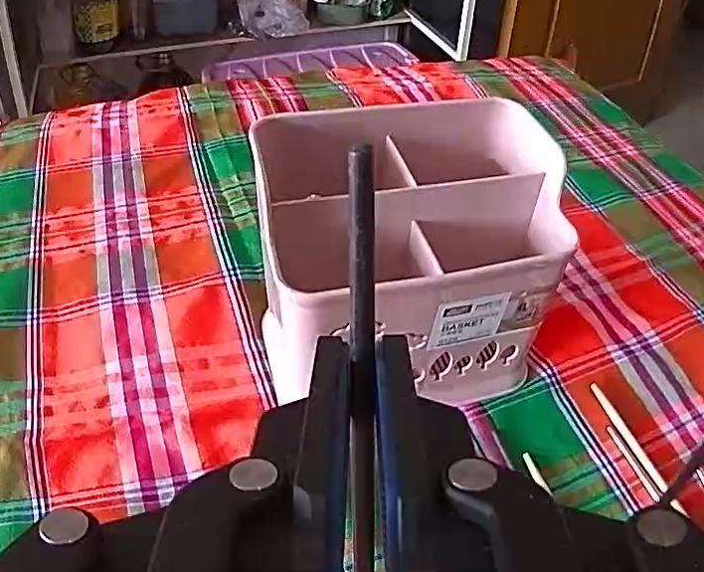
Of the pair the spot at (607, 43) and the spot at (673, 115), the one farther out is the spot at (673, 115).
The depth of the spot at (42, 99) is 1.30 m.
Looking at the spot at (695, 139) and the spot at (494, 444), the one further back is the spot at (695, 139).
